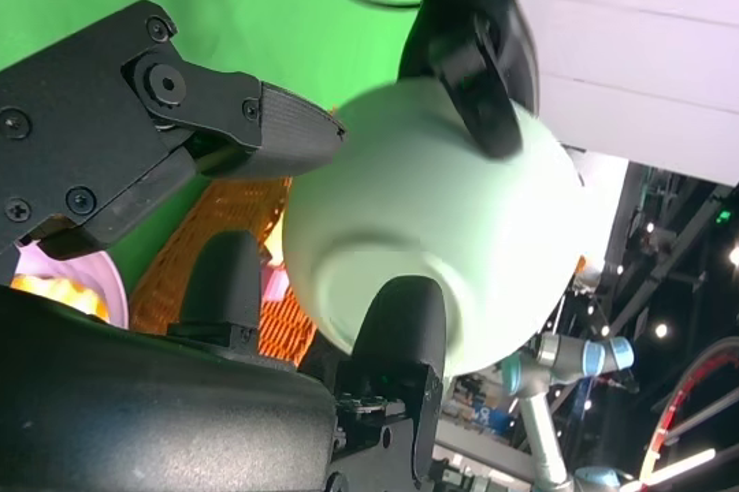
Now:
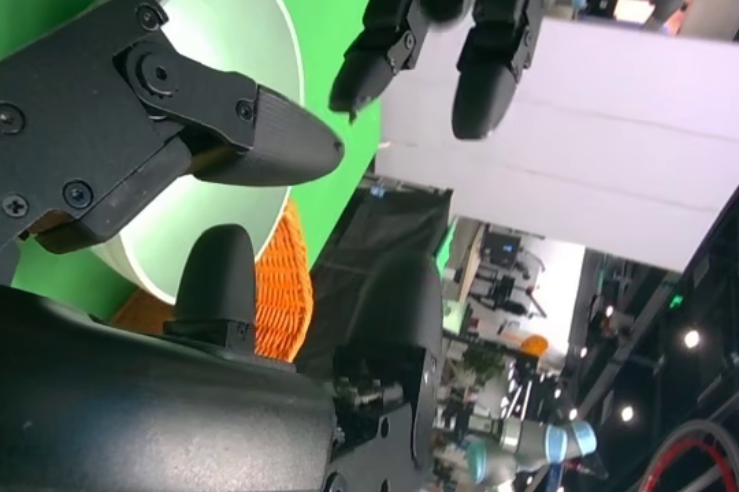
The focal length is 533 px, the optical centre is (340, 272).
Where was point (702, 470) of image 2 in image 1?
[735, 386]
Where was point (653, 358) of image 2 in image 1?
[693, 275]
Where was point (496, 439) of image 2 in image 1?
[533, 353]
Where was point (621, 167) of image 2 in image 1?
[678, 73]
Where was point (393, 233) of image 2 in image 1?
hidden
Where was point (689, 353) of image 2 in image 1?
[732, 270]
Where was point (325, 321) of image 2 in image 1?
hidden
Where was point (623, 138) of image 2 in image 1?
[683, 40]
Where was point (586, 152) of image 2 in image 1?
[640, 57]
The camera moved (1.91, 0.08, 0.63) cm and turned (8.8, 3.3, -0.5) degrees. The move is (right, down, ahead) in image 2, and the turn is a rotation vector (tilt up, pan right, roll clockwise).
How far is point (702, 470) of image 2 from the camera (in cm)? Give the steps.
Match in image 1: (735, 386)
Lens distortion: small
Without the rotation = (735, 386) rotated by (-8.8, -3.3, 0.5) degrees = (704, 472)
Parallax in x = 704 − 702 = 2 px, too small to triangulate
Depth by eye ≈ 424.1 cm
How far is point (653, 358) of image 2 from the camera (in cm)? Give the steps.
Match in image 1: (693, 275)
Lens distortion: small
Without the rotation = (693, 275) rotated by (-8.8, -3.3, 0.5) degrees = (654, 359)
Parallax in x = 654 − 653 = 1 px, too small to triangulate
Depth by eye ≈ 524.3 cm
